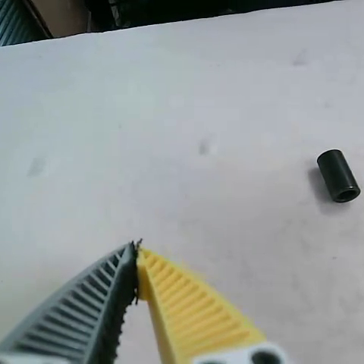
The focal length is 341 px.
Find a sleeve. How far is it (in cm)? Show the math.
Position in the image: (339, 176)
Edge pixels: (325, 152), (349, 201)
Size in the image = √((349 − 325)² + (201 − 152)²) = 55 px
Actual size ≈ 3.7 cm
Depth = focal length × actual size ÷ size in the image = 341 × 3.7 ÷ 55 = 22.9 cm
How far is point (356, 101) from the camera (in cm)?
28.2
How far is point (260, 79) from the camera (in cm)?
31.7
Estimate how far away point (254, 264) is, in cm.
21.8
